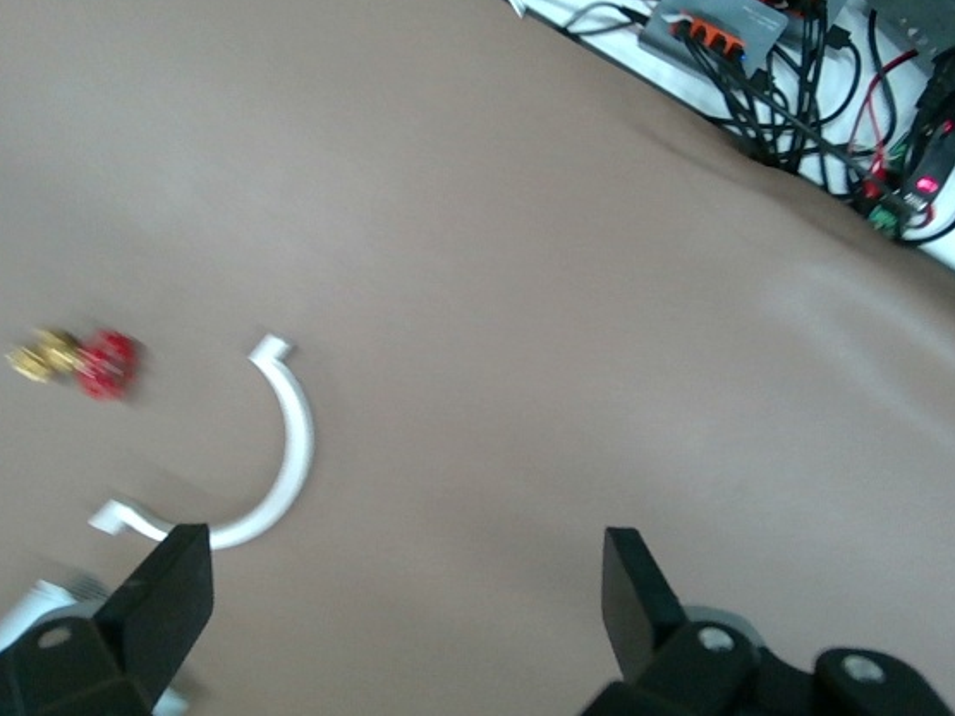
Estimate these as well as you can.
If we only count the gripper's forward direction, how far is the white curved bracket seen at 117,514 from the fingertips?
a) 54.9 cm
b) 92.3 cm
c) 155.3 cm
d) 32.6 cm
d
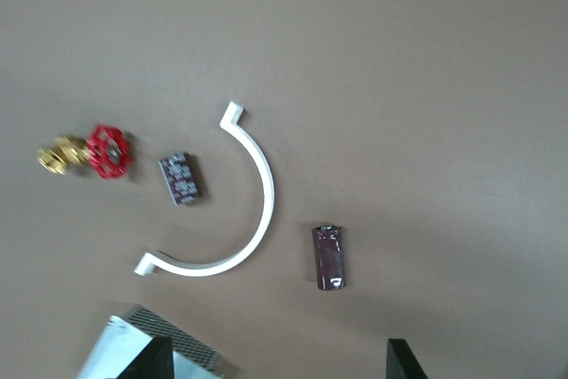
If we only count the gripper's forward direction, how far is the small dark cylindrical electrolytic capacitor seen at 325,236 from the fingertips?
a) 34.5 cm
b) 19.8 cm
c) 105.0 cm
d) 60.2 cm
b
